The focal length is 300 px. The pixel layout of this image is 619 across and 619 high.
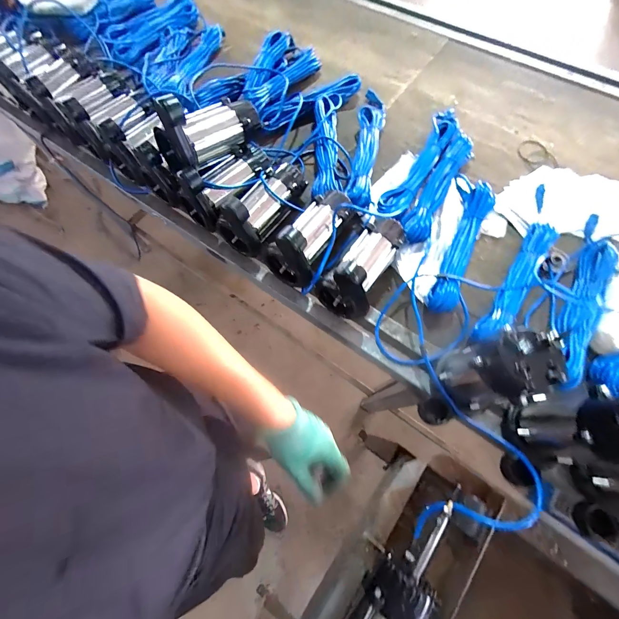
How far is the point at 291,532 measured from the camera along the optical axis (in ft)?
4.12

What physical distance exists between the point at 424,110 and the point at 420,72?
154 mm

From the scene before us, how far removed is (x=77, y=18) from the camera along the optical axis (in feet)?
3.32

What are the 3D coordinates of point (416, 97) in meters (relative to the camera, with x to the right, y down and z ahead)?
(0.334, -0.660, 0.925)

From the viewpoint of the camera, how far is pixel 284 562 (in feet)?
3.94

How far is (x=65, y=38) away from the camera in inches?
42.92

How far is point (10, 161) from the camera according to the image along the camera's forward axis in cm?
174.6

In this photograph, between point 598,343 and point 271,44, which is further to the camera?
point 271,44

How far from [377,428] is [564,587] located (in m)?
0.76

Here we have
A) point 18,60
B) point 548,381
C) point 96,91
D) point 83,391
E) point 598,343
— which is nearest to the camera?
point 83,391

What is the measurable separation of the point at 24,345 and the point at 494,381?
537 millimetres

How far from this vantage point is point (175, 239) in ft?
5.20

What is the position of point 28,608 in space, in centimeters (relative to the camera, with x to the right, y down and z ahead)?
(-15.7, 16.7, 16.6)

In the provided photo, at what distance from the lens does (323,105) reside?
859 mm

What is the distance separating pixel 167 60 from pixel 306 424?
1221mm

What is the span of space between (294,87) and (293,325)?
957 millimetres

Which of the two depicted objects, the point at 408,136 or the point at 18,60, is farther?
the point at 18,60

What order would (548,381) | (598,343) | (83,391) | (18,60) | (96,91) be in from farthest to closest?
(18,60) → (96,91) → (598,343) → (548,381) → (83,391)

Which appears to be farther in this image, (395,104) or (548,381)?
(395,104)

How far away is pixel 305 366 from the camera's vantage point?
4.647ft

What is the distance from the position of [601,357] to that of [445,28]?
1.16 metres

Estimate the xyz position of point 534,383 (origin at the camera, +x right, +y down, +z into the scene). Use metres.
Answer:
(0.299, 0.097, 0.394)

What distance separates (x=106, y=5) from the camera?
1.10 m
